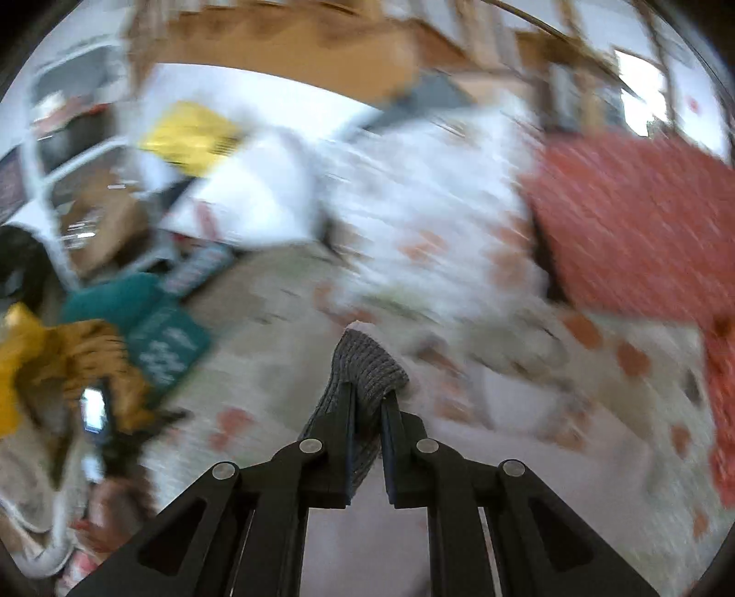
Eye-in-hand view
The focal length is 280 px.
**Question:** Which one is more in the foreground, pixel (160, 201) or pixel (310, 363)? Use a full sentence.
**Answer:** Of pixel (160, 201) and pixel (310, 363), the shallower in depth is pixel (310, 363).

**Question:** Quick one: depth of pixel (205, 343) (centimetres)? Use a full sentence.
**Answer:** Along the camera's viewing axis, pixel (205, 343) is 56.3 centimetres out.

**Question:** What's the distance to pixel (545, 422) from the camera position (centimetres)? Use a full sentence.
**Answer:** Looking through the camera, pixel (545, 422) is about 30.5 centimetres away.

